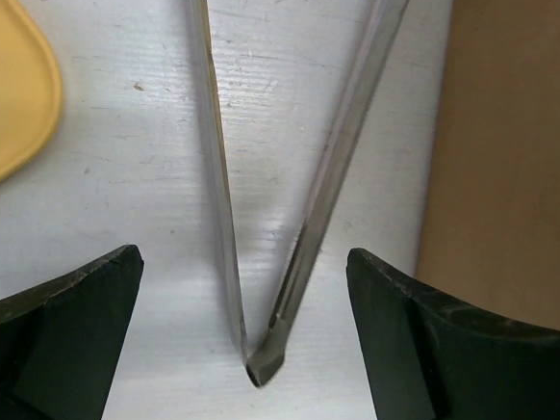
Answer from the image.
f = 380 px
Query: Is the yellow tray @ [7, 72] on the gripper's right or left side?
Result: left
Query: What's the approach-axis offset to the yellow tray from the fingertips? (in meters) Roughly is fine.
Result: approx. 0.06 meters
